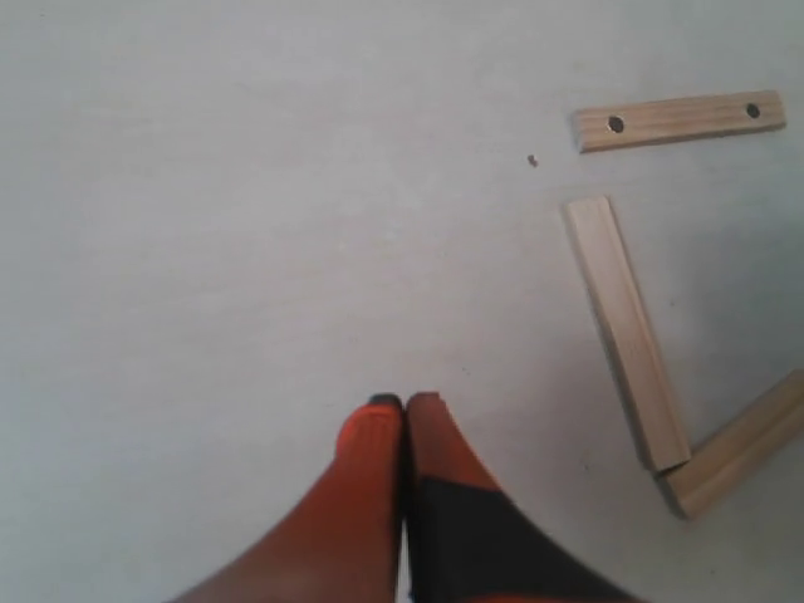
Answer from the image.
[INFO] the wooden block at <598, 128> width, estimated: 1.9 cm
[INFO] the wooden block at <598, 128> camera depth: 26.7 cm
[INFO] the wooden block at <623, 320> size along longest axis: 11.3 cm
